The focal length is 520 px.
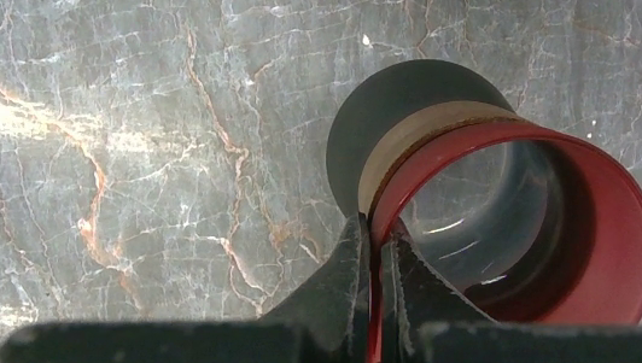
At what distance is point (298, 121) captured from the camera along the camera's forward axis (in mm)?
256

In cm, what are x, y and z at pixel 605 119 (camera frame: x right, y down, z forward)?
(15.4, -3.3, 26.5)

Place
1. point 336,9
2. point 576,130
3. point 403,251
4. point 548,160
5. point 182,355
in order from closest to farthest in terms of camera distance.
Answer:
point 182,355, point 403,251, point 548,160, point 336,9, point 576,130

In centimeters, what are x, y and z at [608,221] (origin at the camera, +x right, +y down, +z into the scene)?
(8.7, 1.2, 14.8)

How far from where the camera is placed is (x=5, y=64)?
241mm

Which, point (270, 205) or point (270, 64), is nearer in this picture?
point (270, 64)

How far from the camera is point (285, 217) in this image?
27.1 centimetres

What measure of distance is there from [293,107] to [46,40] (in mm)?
110

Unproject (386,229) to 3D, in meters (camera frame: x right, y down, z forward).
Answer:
(0.016, 0.011, 0.122)

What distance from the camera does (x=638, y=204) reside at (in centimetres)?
13.7

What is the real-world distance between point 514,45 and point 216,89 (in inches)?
5.79

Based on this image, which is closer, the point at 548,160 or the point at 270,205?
the point at 548,160

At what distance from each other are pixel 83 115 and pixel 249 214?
0.09m

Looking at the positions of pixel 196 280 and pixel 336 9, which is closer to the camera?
pixel 336 9

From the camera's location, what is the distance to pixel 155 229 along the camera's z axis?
26.9 centimetres

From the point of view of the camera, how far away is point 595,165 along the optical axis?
0.457ft

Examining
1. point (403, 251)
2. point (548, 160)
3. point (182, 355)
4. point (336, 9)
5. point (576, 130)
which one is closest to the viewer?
point (182, 355)

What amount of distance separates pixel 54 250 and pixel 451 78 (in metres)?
0.21

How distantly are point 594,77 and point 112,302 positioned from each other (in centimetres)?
27.4

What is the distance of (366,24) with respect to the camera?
0.798ft

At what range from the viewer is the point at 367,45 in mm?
246

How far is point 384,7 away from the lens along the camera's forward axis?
0.792 ft

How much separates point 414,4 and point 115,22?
134 mm
